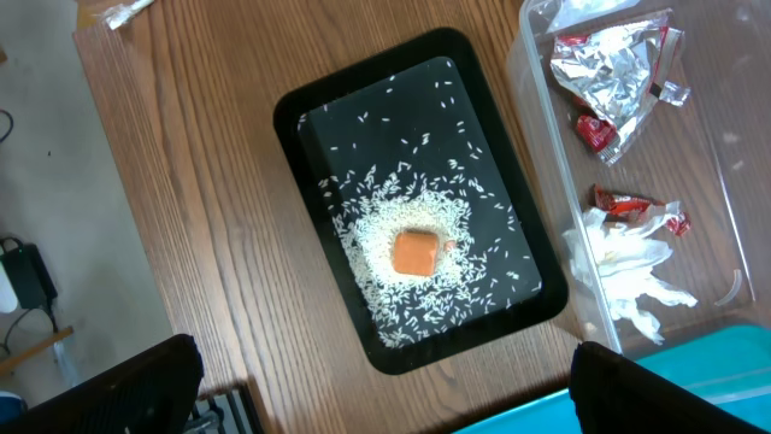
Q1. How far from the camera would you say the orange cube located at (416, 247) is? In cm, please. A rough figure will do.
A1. 36 cm from the camera.

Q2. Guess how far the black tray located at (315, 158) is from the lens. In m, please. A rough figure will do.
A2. Around 0.39 m.

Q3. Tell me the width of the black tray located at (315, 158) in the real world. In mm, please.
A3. Close to 200 mm.

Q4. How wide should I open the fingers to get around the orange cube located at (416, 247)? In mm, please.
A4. It measures about 37 mm.

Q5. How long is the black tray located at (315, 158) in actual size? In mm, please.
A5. 290 mm end to end.

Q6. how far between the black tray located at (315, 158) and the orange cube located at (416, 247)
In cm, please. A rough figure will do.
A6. I'd say 13 cm.

